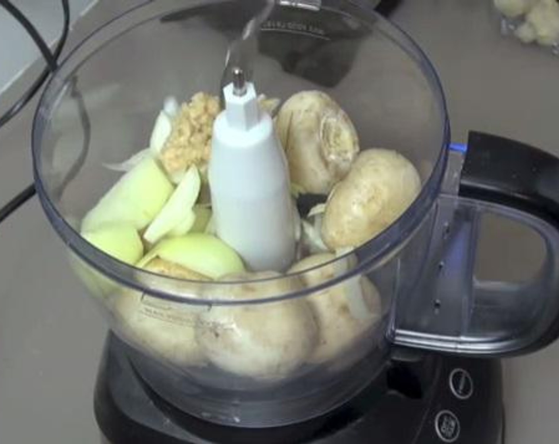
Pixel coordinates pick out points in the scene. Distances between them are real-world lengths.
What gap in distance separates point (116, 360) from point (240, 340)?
0.13 metres

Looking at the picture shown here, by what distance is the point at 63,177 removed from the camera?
56 centimetres

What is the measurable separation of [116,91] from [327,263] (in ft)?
0.66

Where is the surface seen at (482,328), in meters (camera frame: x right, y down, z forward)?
(0.10, 0.06, 0.53)

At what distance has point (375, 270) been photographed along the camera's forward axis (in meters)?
0.48

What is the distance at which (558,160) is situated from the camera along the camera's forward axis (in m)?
0.48

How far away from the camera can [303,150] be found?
0.54m

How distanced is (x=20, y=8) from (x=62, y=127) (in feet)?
0.89

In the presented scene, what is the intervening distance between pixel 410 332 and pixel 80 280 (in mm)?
176

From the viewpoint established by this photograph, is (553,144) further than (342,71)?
Yes

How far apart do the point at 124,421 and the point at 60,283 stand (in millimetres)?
171

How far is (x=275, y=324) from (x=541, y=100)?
1.27 ft

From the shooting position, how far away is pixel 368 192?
49 centimetres

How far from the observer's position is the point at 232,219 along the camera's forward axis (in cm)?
50

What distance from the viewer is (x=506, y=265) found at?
0.67 m

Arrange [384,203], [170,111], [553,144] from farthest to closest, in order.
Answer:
[553,144]
[170,111]
[384,203]

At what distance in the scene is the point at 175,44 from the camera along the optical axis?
2.03 feet

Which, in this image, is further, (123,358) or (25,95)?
(25,95)

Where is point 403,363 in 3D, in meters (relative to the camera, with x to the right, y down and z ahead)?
(0.07, 0.08, 0.55)

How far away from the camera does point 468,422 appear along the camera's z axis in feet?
1.79

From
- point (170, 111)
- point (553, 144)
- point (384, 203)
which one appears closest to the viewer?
point (384, 203)

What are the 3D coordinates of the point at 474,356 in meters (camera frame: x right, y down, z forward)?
(0.10, 0.07, 0.54)
